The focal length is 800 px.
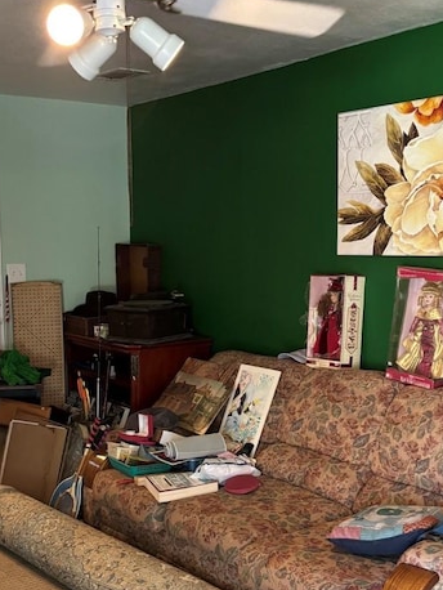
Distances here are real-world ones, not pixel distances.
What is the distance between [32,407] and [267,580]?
2143 mm

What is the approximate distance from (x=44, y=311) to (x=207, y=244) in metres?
1.18

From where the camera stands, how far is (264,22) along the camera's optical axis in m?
2.37

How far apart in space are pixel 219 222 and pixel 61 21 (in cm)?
291

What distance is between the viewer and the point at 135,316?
4.72m

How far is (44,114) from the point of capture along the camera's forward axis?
5.23 metres

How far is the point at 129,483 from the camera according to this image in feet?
12.0

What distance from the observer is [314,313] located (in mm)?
4118

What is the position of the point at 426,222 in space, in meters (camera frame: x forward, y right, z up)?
(3.58, 0.91, 0.32)

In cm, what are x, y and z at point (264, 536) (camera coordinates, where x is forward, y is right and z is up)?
(299, 16, -92)

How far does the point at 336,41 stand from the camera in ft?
12.7

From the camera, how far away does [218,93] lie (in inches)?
190

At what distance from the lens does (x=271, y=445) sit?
3867 millimetres

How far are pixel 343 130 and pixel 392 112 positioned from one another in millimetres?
323

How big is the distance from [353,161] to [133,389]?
71.5 inches

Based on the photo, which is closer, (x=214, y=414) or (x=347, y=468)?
(x=347, y=468)

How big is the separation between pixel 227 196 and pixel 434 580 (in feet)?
9.56

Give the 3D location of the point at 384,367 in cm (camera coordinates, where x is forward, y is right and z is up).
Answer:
(381, 78, -35)

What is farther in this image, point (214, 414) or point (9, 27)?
point (214, 414)

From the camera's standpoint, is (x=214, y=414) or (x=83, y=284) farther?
(x=83, y=284)

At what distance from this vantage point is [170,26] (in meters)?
3.51

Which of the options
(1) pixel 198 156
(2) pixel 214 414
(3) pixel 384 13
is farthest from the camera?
(1) pixel 198 156

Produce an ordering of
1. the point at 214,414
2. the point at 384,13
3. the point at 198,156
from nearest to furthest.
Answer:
the point at 384,13 < the point at 214,414 < the point at 198,156
